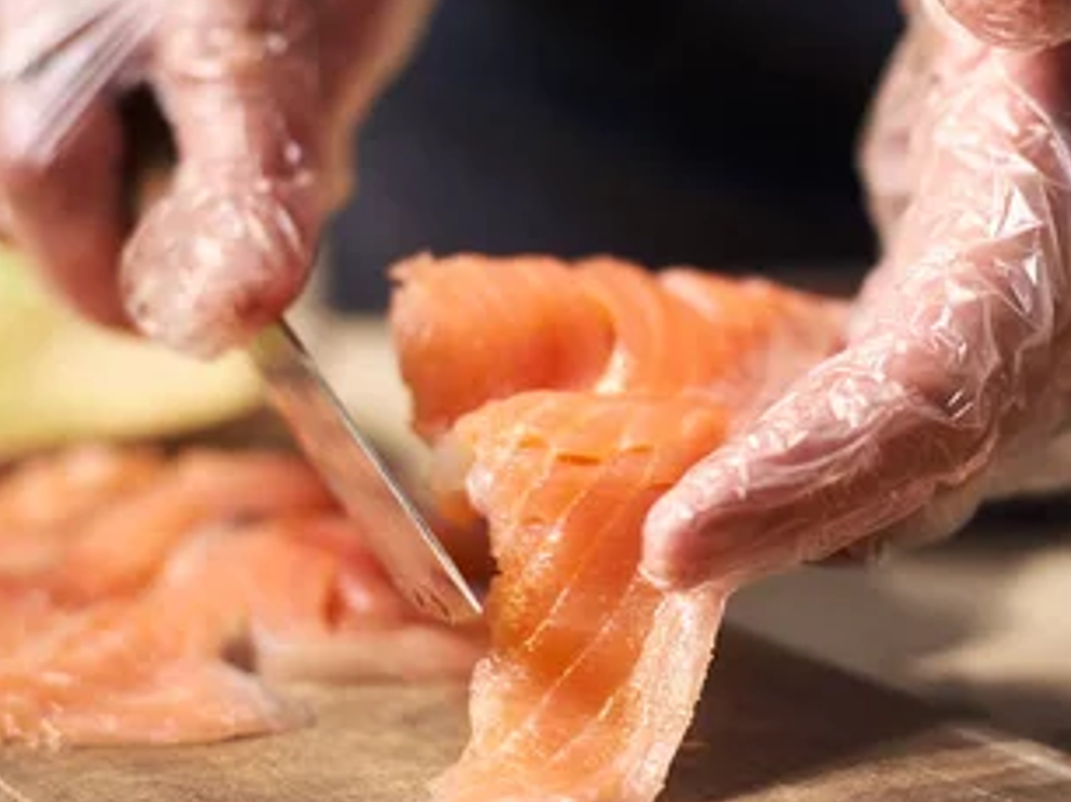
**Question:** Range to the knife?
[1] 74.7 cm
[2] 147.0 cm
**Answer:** [1] 74.7 cm

